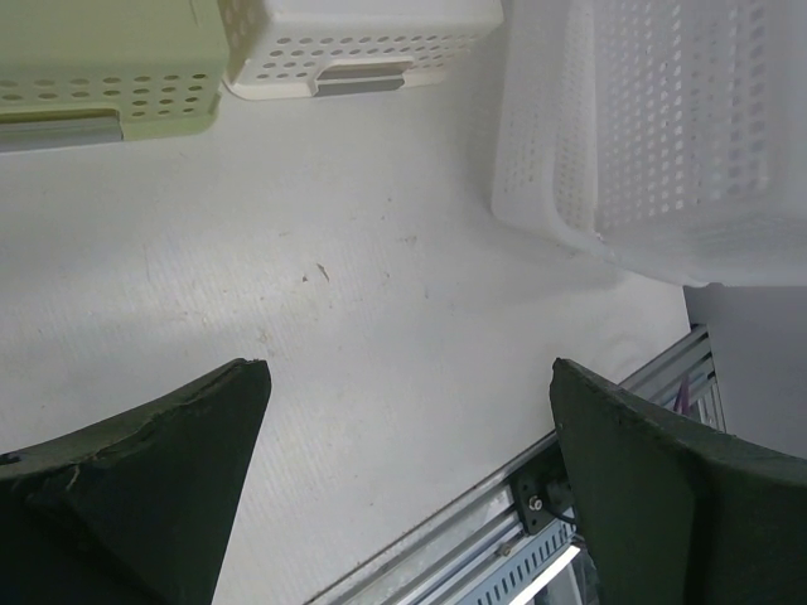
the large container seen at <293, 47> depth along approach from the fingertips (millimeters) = 238
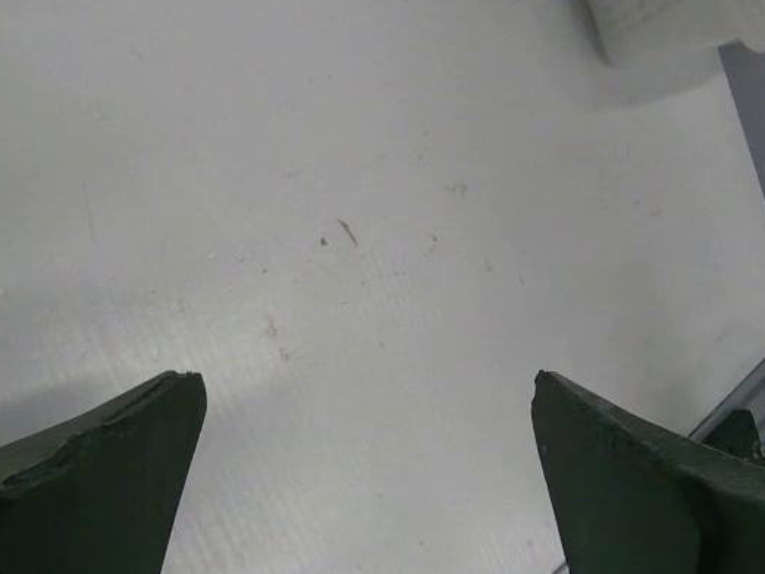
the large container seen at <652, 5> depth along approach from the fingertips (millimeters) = 320
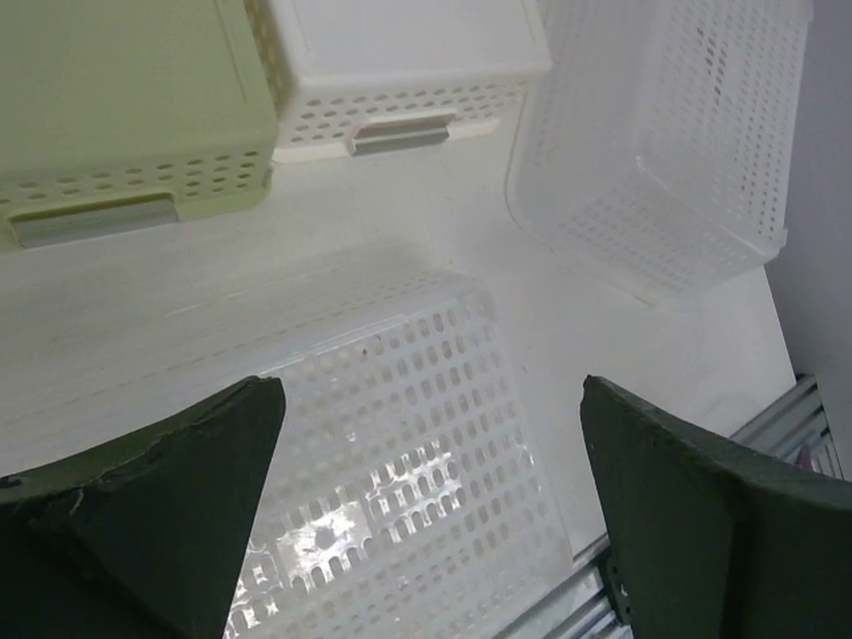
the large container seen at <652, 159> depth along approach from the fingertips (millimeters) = 257
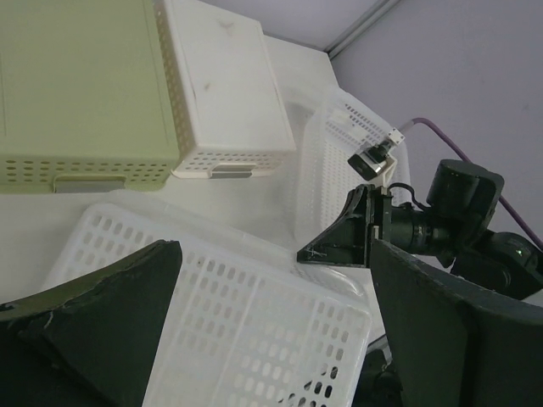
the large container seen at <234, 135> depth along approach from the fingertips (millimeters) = 315
